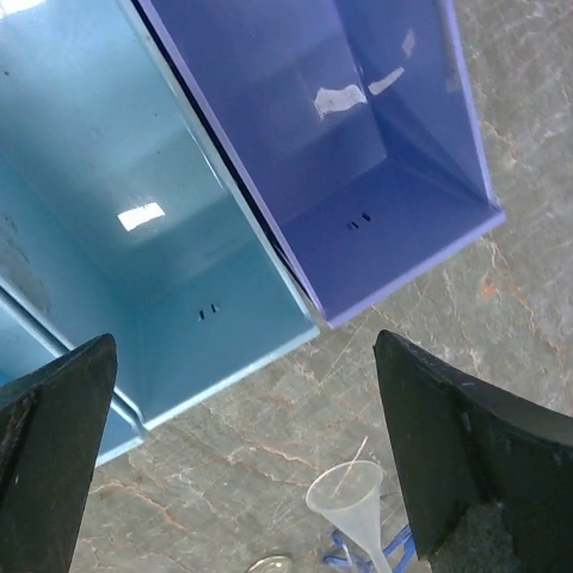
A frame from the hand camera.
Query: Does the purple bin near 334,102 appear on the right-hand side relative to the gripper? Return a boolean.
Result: true
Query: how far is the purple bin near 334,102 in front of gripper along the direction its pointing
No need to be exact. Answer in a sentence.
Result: Looking down the gripper's axis, the fingertips are behind the purple bin near 334,102 by 4 in.
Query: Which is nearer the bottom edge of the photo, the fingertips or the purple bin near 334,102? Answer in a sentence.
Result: The fingertips are closer to the bottom edge than the purple bin near 334,102.
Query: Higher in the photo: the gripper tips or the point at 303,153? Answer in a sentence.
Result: In the photo, the point at 303,153 appears higher than the gripper tips.
